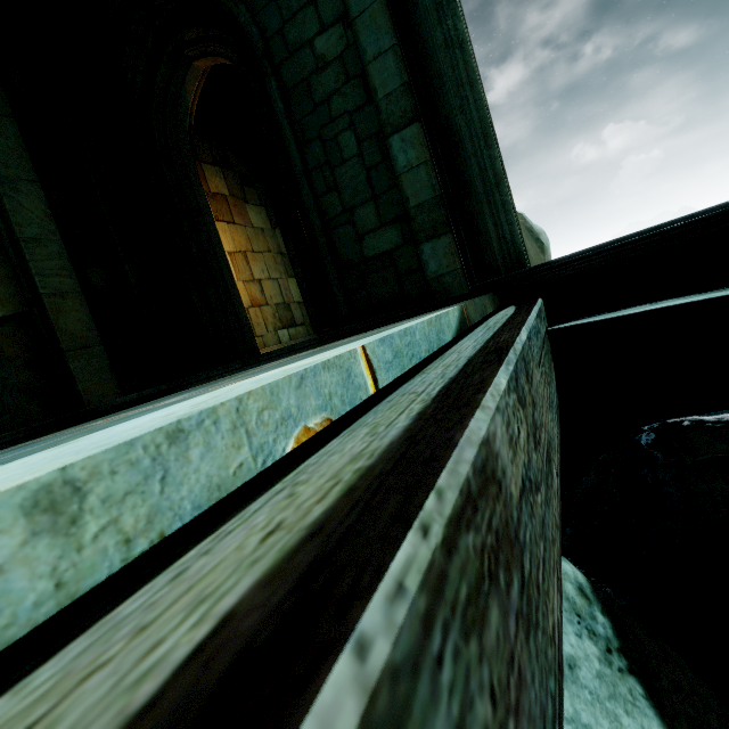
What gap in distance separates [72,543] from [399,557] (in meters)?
0.46

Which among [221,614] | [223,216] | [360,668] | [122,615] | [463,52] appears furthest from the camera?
[223,216]

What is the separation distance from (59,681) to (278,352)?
424 centimetres

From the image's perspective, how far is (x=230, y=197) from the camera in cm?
954

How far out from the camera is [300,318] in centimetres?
1088

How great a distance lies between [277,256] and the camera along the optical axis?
34.8 ft

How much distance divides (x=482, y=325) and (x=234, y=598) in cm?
237

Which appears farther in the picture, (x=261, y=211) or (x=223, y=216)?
(x=261, y=211)

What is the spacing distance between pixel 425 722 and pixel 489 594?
234mm

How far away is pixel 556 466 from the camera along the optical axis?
58.4 inches

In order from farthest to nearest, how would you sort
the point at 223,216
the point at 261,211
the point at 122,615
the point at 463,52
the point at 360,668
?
the point at 261,211
the point at 223,216
the point at 463,52
the point at 122,615
the point at 360,668

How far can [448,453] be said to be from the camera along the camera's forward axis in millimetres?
573

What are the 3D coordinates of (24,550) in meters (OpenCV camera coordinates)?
(-0.43, 0.23, 0.46)

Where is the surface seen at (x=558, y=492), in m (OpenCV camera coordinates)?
(0.73, 0.48, 1.37)

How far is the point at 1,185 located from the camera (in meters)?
4.72

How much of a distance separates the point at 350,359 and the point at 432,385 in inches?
11.1

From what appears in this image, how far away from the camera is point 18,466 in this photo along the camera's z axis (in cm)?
76

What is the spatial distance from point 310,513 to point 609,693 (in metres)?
1.77

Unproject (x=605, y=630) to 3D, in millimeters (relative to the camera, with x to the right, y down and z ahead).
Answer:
(1081, 1194, 1636)

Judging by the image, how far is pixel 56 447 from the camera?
40.2 inches

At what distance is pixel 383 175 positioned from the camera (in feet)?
13.7

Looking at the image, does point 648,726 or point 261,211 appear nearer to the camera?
point 648,726
